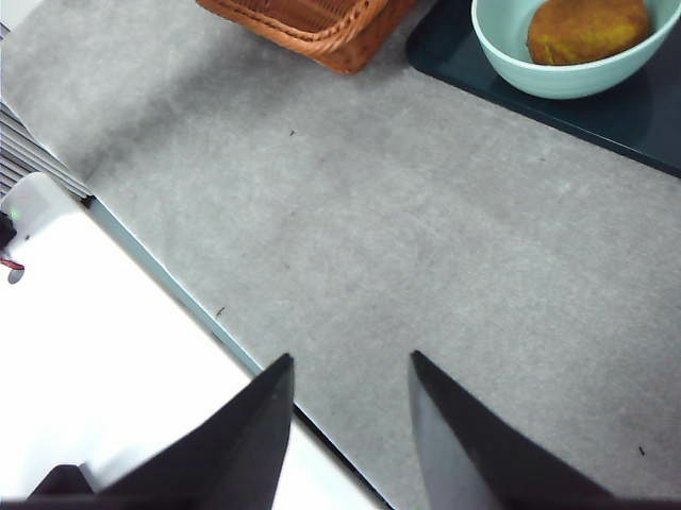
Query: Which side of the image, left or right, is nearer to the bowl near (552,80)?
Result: right
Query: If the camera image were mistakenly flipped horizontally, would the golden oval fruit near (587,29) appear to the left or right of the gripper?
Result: left
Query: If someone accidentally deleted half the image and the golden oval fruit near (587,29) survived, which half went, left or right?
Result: left
